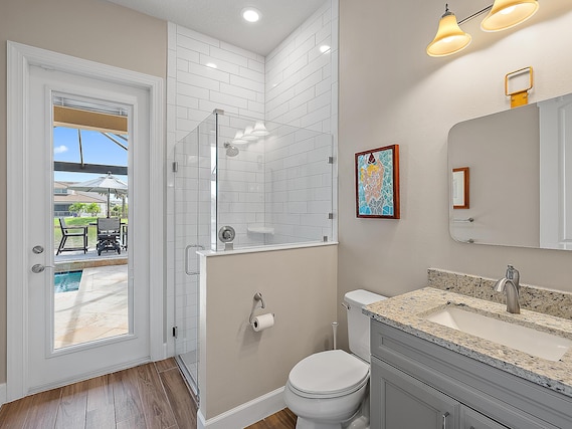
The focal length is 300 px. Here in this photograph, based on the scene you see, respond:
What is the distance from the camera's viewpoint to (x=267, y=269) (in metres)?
1.91

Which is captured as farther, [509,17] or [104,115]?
[104,115]

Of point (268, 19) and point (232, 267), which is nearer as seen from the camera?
point (232, 267)

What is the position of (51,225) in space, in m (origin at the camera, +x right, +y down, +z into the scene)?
(-1.71, 0.08, 2.24)

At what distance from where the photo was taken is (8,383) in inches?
80.7

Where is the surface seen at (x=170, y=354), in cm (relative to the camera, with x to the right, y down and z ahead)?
(-100, 121, 262)

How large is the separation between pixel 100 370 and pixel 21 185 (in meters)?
1.49

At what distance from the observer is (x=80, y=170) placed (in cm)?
238

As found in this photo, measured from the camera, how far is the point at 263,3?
2.31 m

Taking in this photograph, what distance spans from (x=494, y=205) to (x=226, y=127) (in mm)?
1518

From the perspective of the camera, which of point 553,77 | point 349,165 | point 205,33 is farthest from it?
point 205,33

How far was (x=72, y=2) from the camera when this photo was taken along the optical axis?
7.31 ft

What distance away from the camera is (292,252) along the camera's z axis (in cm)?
202

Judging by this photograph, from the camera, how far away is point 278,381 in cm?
197

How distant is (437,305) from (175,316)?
212cm

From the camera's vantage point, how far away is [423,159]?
1630 mm

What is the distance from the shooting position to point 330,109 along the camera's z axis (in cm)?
231

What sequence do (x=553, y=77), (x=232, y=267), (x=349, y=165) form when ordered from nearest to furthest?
(x=553, y=77) < (x=232, y=267) < (x=349, y=165)

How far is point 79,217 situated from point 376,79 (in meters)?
2.42

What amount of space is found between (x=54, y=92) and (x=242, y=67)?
156cm

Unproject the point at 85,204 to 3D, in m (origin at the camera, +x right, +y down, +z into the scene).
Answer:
(-1.57, -0.08, 2.40)

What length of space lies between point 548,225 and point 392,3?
155 centimetres
